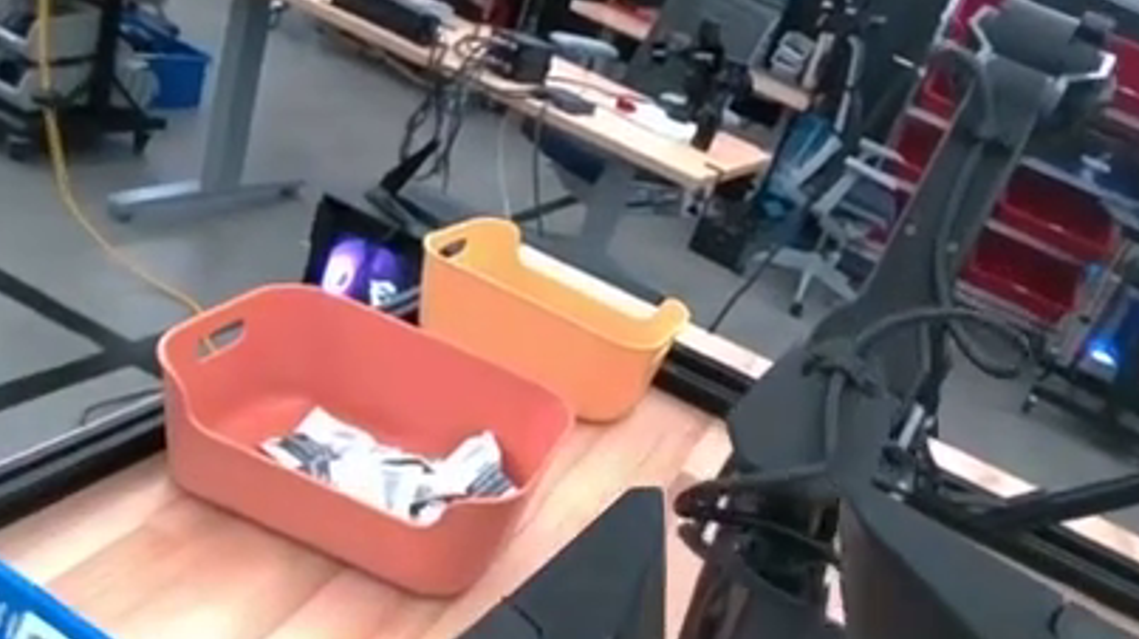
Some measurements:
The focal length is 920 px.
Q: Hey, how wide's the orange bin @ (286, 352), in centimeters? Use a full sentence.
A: Width-wise, the orange bin @ (286, 352) comes in at 20.1 centimeters.
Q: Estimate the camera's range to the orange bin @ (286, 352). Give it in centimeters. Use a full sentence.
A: The depth of the orange bin @ (286, 352) is 56.2 centimeters.
